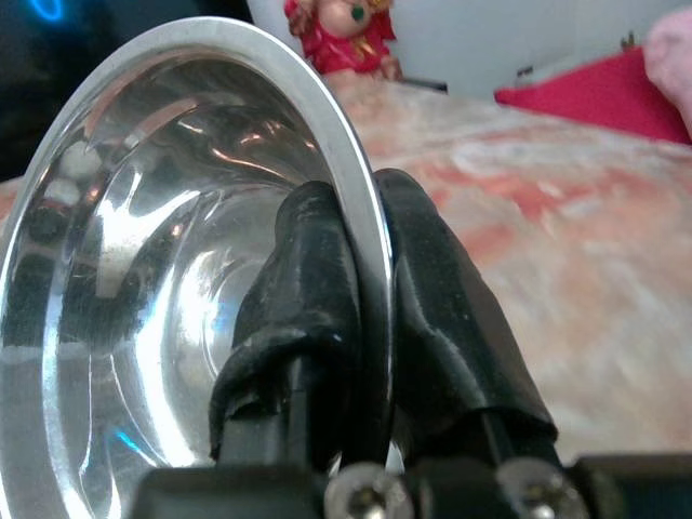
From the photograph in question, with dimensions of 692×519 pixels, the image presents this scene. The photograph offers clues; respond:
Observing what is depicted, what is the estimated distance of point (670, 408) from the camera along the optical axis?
0.156 m

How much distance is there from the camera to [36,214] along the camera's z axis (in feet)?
0.454

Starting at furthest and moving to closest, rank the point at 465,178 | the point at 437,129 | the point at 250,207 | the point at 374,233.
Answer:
the point at 437,129, the point at 465,178, the point at 250,207, the point at 374,233

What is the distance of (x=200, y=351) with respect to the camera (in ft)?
0.441

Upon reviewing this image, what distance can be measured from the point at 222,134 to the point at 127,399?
9.0 cm

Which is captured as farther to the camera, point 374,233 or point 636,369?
point 636,369

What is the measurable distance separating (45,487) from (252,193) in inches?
4.34

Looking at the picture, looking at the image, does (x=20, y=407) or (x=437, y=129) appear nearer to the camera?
(x=20, y=407)

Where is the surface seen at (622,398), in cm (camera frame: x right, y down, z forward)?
(10.5, 5.5, 16.4)

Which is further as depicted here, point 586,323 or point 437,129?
point 437,129

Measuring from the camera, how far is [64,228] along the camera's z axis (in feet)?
0.469

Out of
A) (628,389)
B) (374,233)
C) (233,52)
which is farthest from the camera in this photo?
(628,389)

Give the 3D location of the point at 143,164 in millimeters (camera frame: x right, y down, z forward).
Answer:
(-63, -28, 137)

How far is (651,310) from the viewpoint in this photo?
0.196 metres

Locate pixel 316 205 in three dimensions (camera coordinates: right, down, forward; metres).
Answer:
(-0.005, -0.008, 0.070)

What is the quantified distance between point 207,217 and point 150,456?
7.6 centimetres

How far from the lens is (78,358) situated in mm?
145

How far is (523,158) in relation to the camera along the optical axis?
374 mm

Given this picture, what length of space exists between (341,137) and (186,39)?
0.174ft

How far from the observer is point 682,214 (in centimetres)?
25.1

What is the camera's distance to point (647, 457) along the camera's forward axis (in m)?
0.055

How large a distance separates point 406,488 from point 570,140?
398mm

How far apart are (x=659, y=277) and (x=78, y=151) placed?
253 mm
